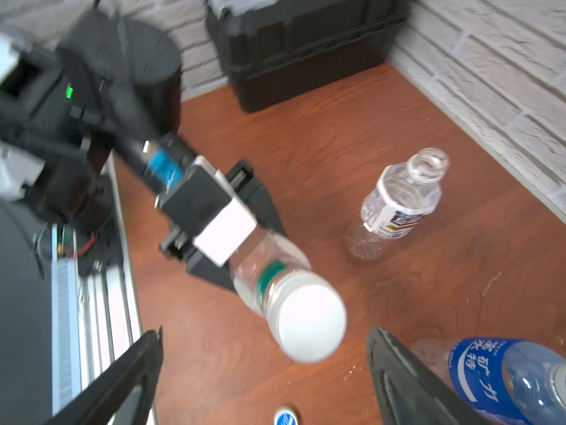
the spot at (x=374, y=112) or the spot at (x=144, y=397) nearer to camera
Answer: the spot at (x=144, y=397)
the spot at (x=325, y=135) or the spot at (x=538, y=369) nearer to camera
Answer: the spot at (x=538, y=369)
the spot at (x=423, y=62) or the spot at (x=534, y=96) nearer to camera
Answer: the spot at (x=534, y=96)
